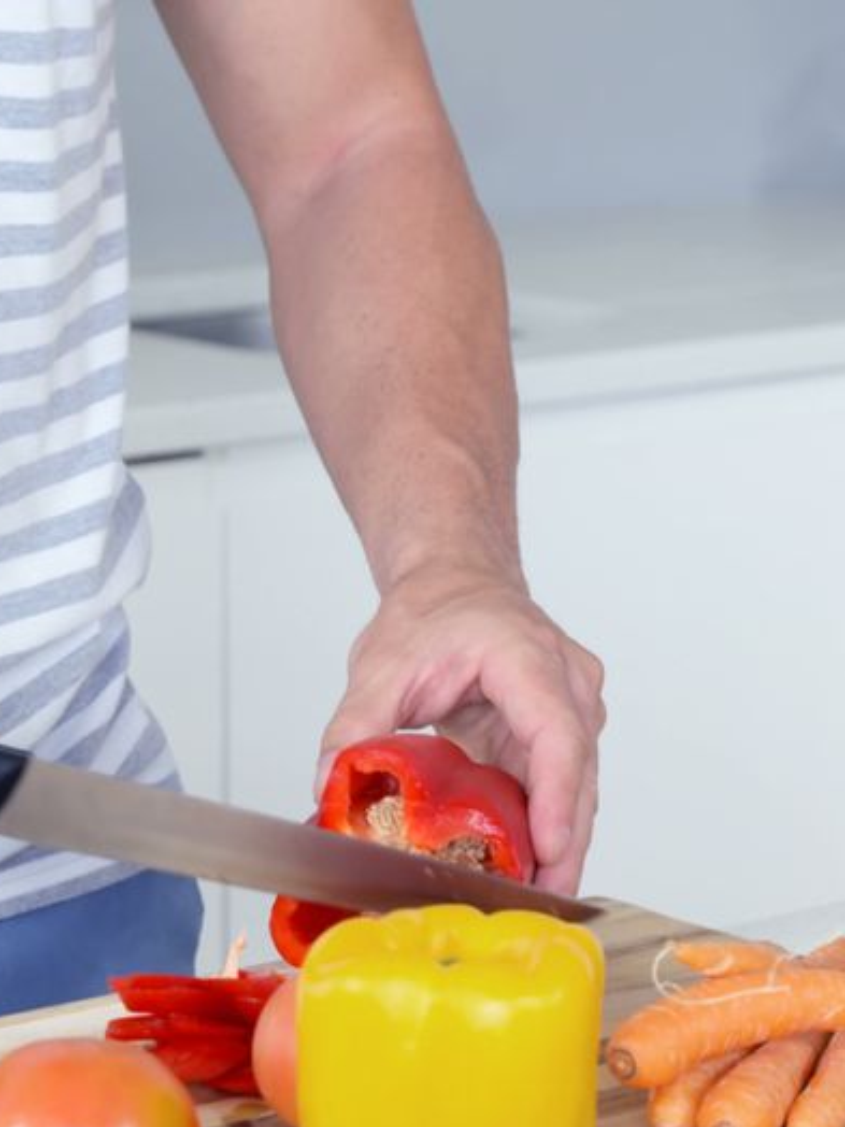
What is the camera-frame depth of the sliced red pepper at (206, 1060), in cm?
162.7
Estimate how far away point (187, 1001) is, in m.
1.64
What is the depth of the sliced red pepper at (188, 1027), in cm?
163.4
